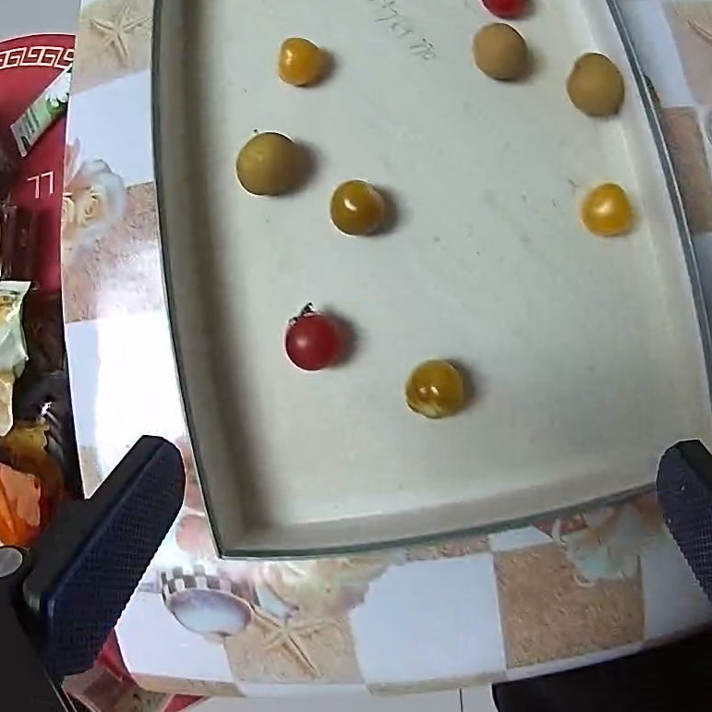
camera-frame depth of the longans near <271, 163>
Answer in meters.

0.226

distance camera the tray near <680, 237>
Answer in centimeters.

21.3

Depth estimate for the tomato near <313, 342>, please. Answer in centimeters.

22.0

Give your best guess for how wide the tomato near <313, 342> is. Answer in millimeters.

24

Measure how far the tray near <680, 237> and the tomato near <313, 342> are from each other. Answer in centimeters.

15.3

